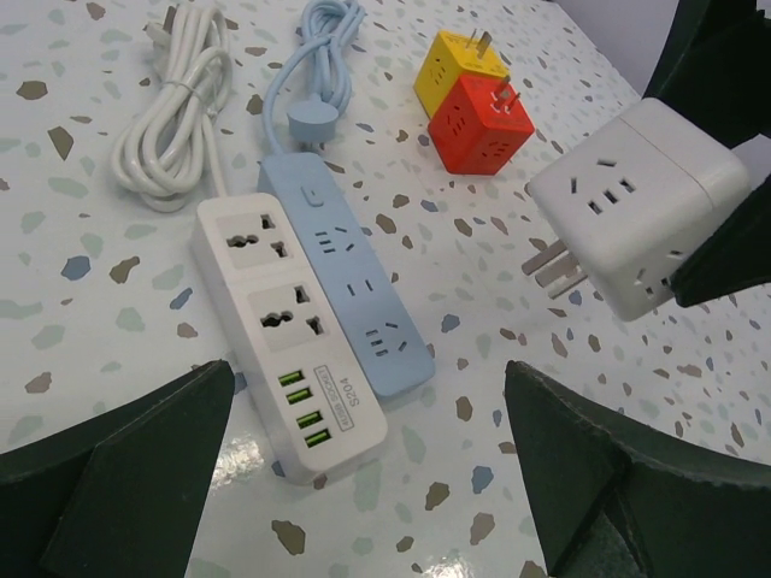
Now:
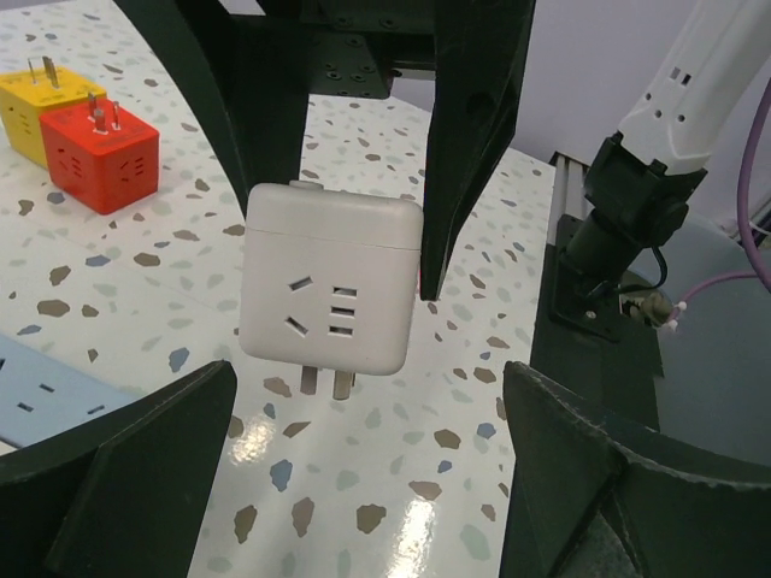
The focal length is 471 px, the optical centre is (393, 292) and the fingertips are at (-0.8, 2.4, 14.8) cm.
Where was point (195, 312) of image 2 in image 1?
[479, 293]
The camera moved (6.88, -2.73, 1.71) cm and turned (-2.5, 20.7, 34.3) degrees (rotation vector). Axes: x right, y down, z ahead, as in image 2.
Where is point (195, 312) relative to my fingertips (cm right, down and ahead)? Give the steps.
Match in image 1: (479, 293)
Lens distortion: small
With the camera's turn undone = (479, 293) rotated by (2.5, -20.7, -34.3) degrees = (296, 275)
Disparity in x = 296 - 195 = 101 px
Pixels from centre = 296 - 393 = -97 px
Depth = (focal length * move right - pixels from centre * move ahead) / disparity = (471 * 6.88 - (-97) * 1.71) / 101 = (3240.48 - (-165.87)) / 101 = 3406.35 / 101 = 33.7 cm
Right of the camera = (x - centre x) * depth / focal length = (195 - 393) * 33.7 / 471 = -14.2 cm
Down from the camera = (y - centre y) * depth / focal length = (312 - 292) * 33.7 / 471 = 1.4 cm
From the fingertips = (right, down, depth) - fingertips = (-14.2, 1.4, 33.7) - (-0.8, 2.4, 14.8) = (-13.4, -1.0, 18.9) cm
Between the fingers? no
